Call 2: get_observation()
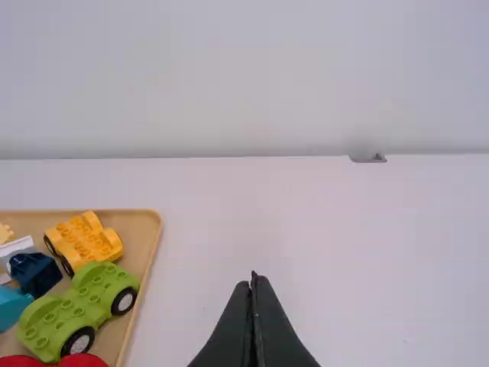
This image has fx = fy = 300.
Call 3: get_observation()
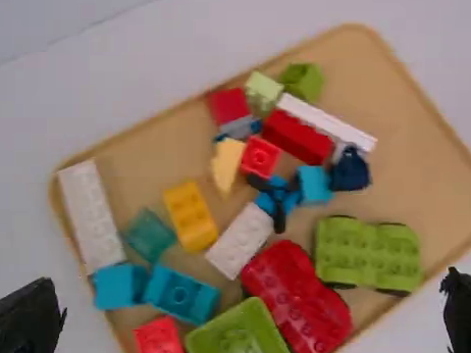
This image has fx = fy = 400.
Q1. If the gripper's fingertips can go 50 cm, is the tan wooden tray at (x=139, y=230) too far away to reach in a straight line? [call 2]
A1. No

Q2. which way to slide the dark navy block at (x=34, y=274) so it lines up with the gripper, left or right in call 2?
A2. Right

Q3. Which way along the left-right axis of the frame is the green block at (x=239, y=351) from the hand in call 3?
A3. Left

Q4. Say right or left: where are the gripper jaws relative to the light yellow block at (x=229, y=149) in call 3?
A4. Right

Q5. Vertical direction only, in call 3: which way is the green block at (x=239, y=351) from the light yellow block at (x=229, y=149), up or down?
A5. Down

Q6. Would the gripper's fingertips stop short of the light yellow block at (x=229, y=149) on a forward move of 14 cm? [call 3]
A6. Yes

